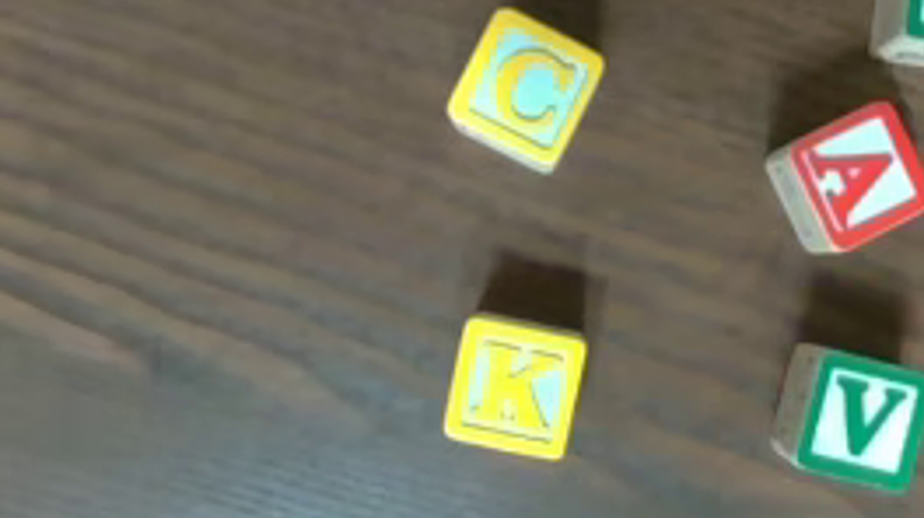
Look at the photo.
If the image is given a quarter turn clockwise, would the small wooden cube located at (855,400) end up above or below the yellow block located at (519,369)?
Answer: below
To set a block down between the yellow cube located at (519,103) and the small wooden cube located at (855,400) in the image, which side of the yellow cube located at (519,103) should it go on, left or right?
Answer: right
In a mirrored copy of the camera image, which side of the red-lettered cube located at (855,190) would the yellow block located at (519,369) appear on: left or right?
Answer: right
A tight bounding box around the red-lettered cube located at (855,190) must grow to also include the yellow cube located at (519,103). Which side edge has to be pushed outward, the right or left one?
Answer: left
